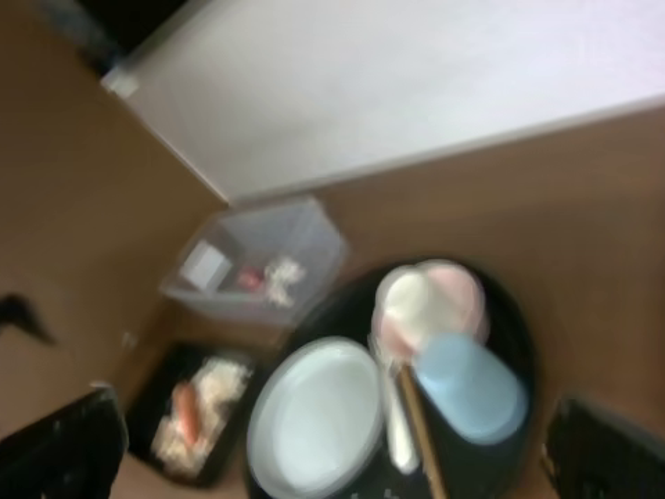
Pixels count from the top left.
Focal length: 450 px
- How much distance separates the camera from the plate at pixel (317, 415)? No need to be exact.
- roughly 53 centimetres
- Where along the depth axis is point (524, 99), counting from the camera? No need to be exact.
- roughly 61 centimetres
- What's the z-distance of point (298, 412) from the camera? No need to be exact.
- roughly 55 centimetres
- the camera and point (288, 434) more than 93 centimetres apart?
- no
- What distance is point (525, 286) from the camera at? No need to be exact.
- roughly 47 centimetres
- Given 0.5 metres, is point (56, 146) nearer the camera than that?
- no
